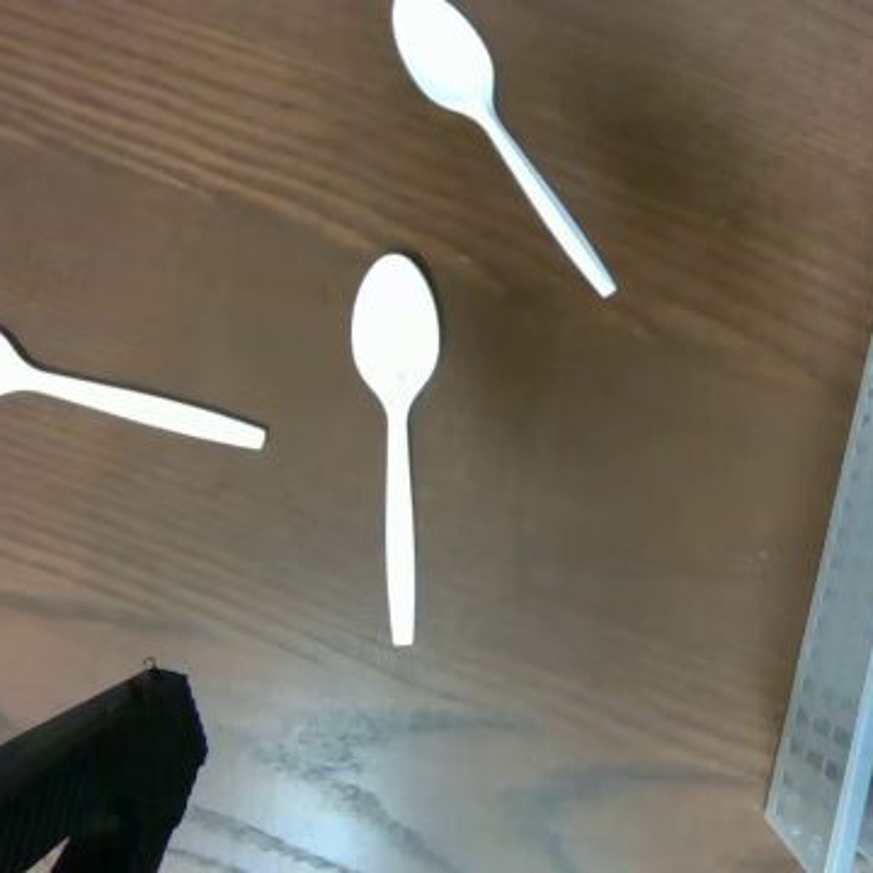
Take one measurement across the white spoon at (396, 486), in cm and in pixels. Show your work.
Real size ≈ 17.1 cm
Endpoints: (396, 255), (396, 643)
Apparent size = 643 - 255 = 388 px
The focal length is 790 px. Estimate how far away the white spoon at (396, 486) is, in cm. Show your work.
Distance from the camera = focal length × real size / apparent size = 790 × 17.1 / 388 = 34.8 cm
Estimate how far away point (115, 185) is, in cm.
35.0
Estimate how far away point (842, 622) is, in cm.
32.3
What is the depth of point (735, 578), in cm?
36.0
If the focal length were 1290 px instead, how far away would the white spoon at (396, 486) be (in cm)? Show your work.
Distance from the camera = focal length × real size / apparent size = 1290 × 17.1 / 388 = 56.9 cm
